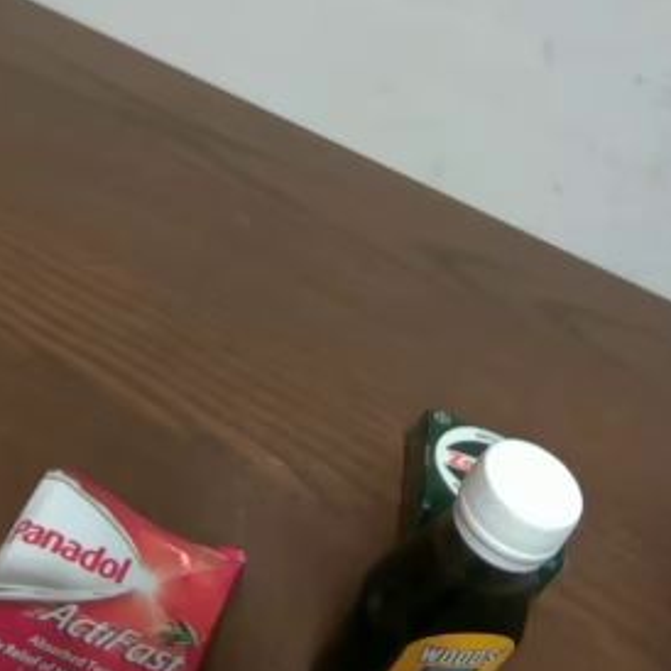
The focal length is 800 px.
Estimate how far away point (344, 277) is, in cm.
47.5
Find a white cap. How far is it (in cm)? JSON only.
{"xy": [520, 500], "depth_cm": 20.4}
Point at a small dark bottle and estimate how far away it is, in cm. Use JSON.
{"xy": [434, 628], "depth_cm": 21.7}
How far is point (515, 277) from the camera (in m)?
0.55
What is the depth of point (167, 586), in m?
0.23
